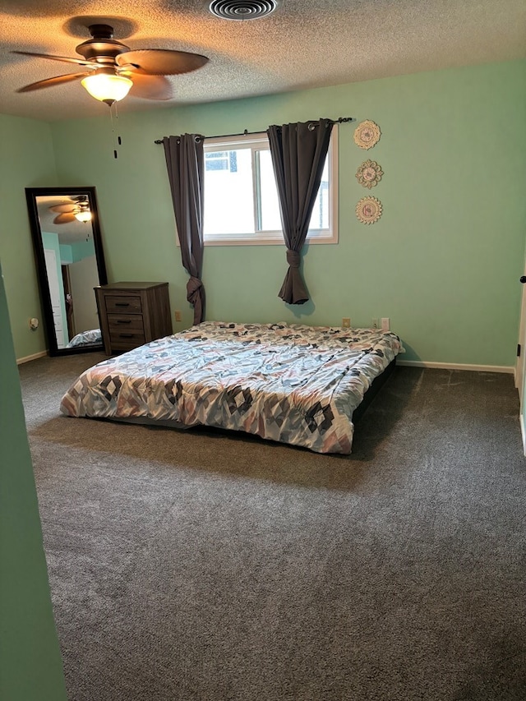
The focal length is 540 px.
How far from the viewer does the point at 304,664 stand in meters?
1.73

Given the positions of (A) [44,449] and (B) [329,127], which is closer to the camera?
(A) [44,449]

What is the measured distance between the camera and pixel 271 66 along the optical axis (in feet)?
12.5

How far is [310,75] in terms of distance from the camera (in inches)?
161

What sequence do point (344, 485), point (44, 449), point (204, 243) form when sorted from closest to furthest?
point (344, 485), point (44, 449), point (204, 243)

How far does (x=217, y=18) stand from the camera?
110 inches

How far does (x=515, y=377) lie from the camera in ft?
13.5

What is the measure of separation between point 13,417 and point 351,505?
1.91 meters

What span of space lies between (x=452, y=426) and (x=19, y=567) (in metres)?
2.92

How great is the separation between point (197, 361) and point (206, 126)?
2.40m

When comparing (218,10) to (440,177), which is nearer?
(218,10)

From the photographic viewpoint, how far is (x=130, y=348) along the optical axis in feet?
17.7

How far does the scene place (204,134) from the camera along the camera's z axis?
505 centimetres

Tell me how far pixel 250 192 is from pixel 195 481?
3128mm

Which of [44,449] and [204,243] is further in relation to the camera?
[204,243]

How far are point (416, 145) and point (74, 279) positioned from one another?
361 centimetres

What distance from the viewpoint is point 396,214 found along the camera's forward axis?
4520 millimetres

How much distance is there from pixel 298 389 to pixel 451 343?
1879 millimetres

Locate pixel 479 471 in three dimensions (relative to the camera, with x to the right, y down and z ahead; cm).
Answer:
(115, 64, 287)

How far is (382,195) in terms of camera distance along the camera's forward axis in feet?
14.9

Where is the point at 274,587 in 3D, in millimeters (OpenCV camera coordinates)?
(46, 912, 2074)

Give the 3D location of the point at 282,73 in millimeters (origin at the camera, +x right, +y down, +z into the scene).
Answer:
(143, -2056, 3998)

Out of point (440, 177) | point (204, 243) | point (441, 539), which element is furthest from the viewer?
point (204, 243)
